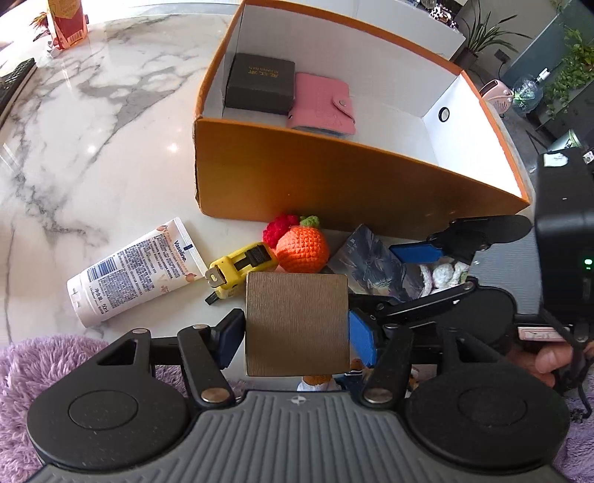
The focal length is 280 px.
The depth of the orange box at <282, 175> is 176 millimetres.
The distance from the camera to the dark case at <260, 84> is 256 millimetres.
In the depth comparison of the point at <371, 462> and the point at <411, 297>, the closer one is the point at <371, 462>.
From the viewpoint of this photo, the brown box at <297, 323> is 140 millimetres away.
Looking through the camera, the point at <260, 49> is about 269 millimetres away.
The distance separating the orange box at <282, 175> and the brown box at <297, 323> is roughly 94 millimetres.
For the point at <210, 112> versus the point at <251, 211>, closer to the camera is the point at <210, 112>.
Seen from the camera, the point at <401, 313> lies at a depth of 160 millimetres.
